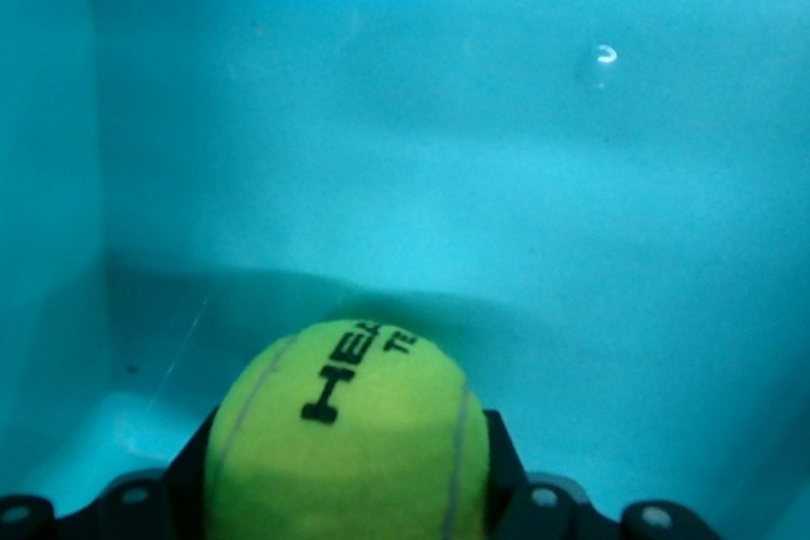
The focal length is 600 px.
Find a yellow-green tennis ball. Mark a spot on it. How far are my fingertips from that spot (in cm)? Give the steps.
Where the fingertips would meet: at (360, 436), depth ≈ 16.4 cm
Yellow-green tennis ball: at (345, 459), depth ≈ 10.3 cm
Forward = object depth - fingertip depth = 10.3 - 16.4 = -6.1 cm
Right of the fingertips ≈ 0.1 cm
Down from the fingertips ≈ -1.8 cm
Total distance = √(forward² + right² + down²) = √((-6.1)² + 0.1² + (-1.8)²) = 6.4 cm
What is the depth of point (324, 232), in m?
0.150
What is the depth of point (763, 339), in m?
0.161
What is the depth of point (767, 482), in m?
0.186
